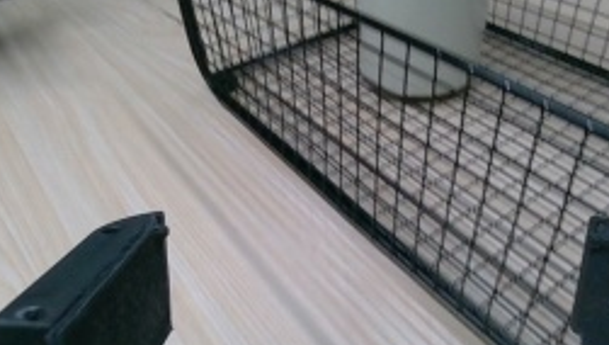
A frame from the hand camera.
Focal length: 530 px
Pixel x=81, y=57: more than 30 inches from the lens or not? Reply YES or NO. NO.
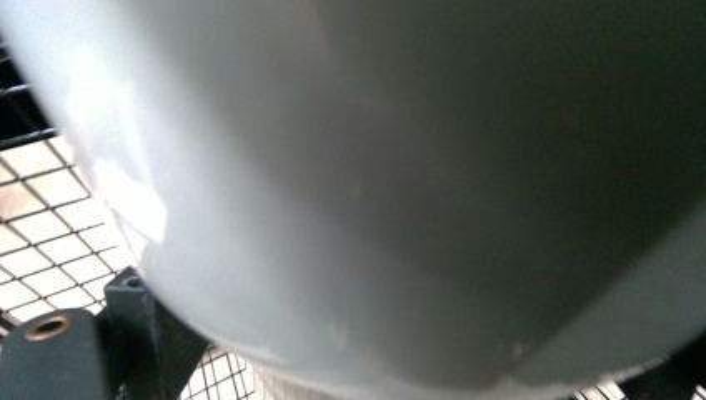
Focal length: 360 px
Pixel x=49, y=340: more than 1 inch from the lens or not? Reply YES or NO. YES.
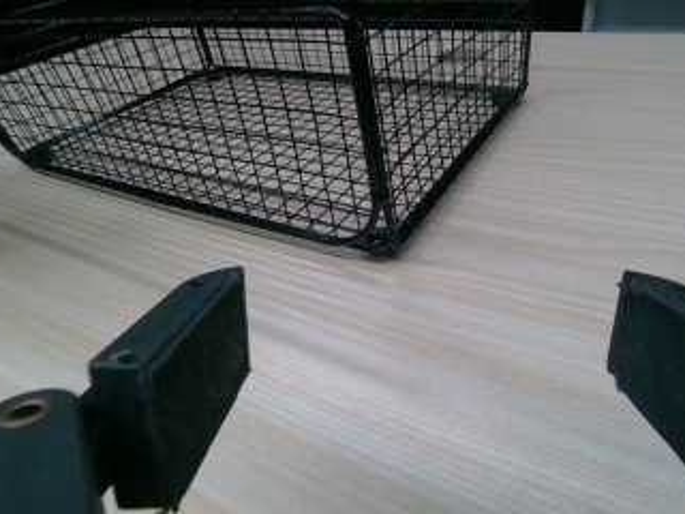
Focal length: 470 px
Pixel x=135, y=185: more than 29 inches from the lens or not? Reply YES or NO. NO.
